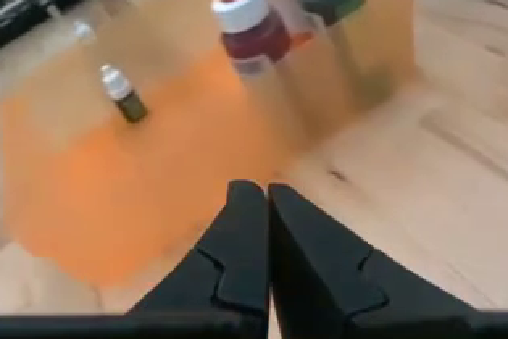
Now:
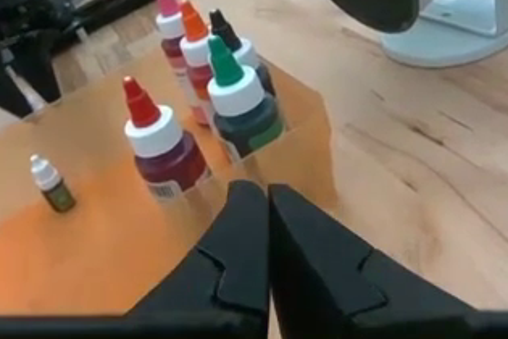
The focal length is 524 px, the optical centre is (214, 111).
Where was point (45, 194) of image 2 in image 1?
[118, 104]
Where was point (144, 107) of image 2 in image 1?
out of view
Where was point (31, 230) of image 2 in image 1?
[106, 141]
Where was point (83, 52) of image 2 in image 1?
out of view
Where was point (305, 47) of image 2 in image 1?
out of view
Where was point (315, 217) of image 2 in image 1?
on the gripper
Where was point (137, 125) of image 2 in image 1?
out of view
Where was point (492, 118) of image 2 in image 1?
out of view
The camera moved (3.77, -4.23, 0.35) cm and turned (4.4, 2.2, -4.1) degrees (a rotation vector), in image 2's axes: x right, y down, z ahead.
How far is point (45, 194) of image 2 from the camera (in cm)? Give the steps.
Same point in image 1: (118, 104)
Lens distortion: small
Corrected for the turn = (118, 104) rotated by (-4.4, -2.2, 4.1) degrees = (96, 137)
Parallax in y = 137 - 194 = -57 px
Pixels from centre = 137 - 111 = 26 px
Depth = (focal length · move down - pixels from centre · move ahead) / parallax = (524 · (-4.23) - 26 · 0.35) / (-57) = (-2216.52 - 9.1) / (-57) = -2225.62 / (-57) = 39.0 cm
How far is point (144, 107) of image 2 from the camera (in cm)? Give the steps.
Same point in image 1: out of view, so can't triangulate
Depth ≈ 26.2 cm
